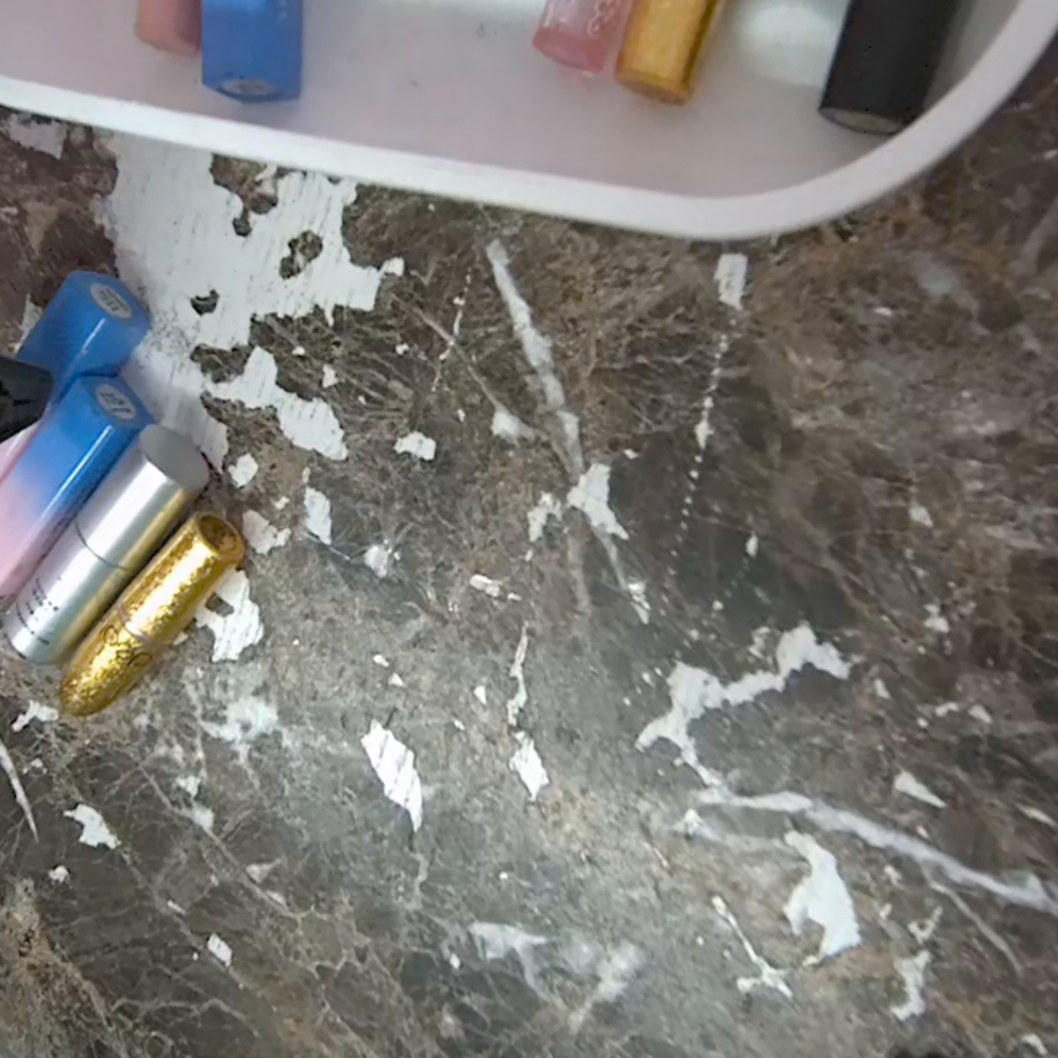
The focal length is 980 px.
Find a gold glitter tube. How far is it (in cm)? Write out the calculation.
Pixel: (203, 553)
Edge pixels: (66, 716), (229, 524)
Apparent size = √((229 - 66)² + (716 - 524)²) = 252 px
Real size ≈ 7.3 cm
Depth = focal length · real size / apparent size = 980 · 7.3 / 252 = 28.4 cm
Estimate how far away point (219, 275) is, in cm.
27.4
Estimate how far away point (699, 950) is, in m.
0.233
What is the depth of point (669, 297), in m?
0.225
